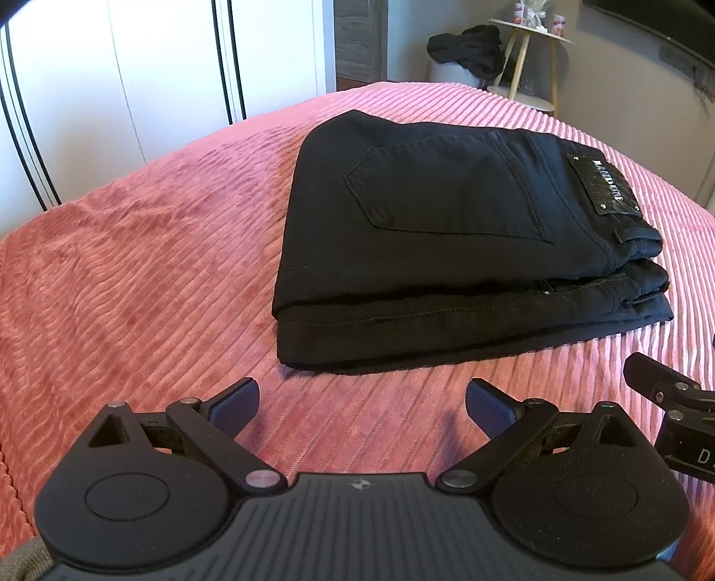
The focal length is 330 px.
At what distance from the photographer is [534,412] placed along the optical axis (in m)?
0.087

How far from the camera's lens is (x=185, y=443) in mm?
74

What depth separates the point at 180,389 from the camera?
17.9 cm

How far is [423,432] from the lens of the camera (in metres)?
0.168

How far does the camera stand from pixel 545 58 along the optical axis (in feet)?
4.303

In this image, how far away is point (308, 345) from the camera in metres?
0.183

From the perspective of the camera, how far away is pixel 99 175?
833 millimetres

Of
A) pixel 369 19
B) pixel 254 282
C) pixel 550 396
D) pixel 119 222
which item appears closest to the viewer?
pixel 550 396

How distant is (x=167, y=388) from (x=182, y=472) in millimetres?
151

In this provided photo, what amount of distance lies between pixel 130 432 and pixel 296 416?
11.2 cm

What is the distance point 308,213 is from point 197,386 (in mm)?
144

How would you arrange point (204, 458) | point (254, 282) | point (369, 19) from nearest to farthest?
point (204, 458) → point (254, 282) → point (369, 19)

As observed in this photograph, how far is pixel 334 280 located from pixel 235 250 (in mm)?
111

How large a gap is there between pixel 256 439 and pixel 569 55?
2.194 m

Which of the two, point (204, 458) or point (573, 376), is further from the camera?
point (573, 376)

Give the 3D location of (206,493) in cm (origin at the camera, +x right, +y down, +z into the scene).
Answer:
(-3.0, 3.8, 5.1)

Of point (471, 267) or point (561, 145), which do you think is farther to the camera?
point (561, 145)

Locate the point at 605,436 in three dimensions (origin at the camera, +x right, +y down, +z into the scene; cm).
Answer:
(7.7, 4.4, 7.6)

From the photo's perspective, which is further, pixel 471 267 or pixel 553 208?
pixel 553 208

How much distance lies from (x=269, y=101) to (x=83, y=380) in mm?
1337

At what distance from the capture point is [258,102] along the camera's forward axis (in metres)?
1.136

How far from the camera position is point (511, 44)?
1.285m

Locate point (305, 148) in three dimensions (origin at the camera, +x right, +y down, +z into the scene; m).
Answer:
(-0.053, -0.146, 0.298)
